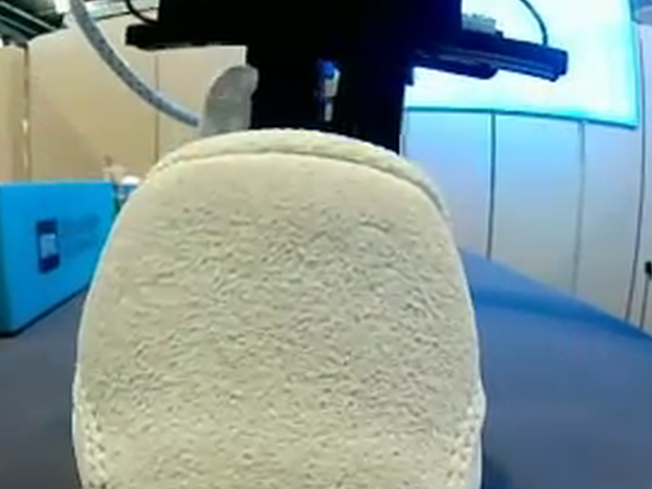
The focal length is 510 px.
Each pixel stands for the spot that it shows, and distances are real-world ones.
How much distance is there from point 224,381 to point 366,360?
0.063 ft

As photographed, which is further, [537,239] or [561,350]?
[537,239]

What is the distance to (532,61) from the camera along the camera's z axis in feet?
0.460

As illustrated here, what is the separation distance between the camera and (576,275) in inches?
86.38

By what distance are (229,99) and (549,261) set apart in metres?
2.300

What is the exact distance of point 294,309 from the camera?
6.8 centimetres

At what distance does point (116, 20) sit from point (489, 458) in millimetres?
2807

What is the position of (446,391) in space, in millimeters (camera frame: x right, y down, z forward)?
(17, 20, 68)

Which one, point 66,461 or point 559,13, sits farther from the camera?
point 559,13

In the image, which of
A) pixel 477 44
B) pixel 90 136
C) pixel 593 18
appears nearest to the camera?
pixel 477 44

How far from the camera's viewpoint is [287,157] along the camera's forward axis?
0.244 feet

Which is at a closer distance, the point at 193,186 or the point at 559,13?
the point at 193,186

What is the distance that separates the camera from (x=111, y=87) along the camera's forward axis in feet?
7.963

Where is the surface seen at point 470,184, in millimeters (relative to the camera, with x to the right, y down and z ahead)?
(646, -293, 2241)

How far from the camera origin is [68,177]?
2506 millimetres

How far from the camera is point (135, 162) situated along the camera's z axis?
2448 mm

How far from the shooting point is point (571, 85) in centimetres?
154.1

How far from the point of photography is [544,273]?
7.238ft

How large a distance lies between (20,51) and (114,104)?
0.775 meters

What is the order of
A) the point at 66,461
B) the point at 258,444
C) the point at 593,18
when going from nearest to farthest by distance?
1. the point at 258,444
2. the point at 66,461
3. the point at 593,18

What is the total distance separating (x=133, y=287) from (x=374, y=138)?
0.336 feet

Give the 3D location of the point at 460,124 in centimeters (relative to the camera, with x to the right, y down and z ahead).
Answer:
(60.5, -56.6, 222.3)

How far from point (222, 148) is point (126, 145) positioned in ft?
8.594
